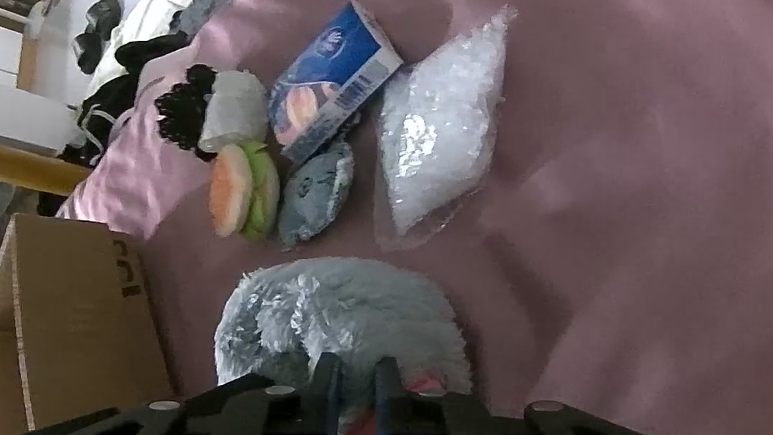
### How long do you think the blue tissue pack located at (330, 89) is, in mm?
Maybe 68 millimetres.

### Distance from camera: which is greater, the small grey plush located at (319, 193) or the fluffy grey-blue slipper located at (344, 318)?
Farther: the small grey plush

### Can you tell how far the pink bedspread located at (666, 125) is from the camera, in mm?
The camera is 150 millimetres from the pink bedspread located at (666, 125).

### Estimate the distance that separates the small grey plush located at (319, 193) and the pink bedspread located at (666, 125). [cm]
My estimate is 13.8 centimetres.

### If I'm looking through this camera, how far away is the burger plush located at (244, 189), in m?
It's 0.232 metres away.

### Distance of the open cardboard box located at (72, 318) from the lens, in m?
Around 0.271 metres.

